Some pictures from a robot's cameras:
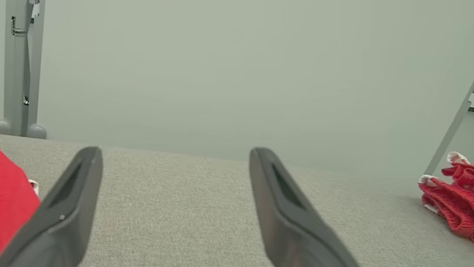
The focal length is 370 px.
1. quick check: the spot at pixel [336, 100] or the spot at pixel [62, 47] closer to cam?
the spot at pixel [62, 47]
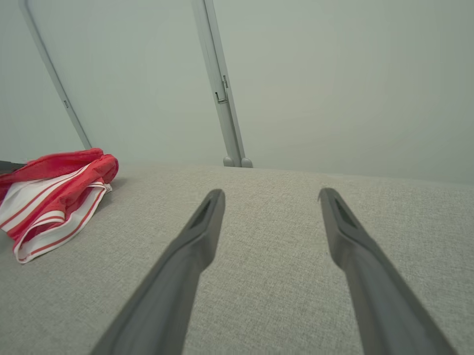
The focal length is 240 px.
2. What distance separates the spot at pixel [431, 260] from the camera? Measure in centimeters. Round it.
16 centimeters
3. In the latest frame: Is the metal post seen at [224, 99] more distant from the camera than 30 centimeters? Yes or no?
yes
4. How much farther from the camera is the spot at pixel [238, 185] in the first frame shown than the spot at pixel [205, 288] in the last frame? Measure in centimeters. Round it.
25 centimeters
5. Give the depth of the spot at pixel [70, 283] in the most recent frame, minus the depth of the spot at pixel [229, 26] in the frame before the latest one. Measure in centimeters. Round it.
-47 centimeters
